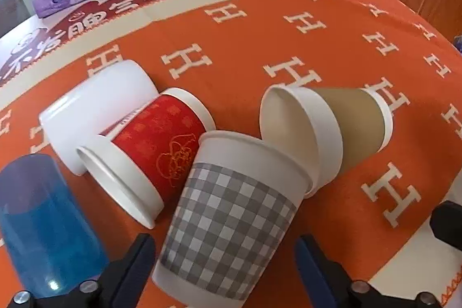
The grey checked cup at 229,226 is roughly 0.055m across.
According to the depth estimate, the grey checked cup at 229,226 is 0.114m from the camera.
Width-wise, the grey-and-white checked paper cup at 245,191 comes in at 0.057m.
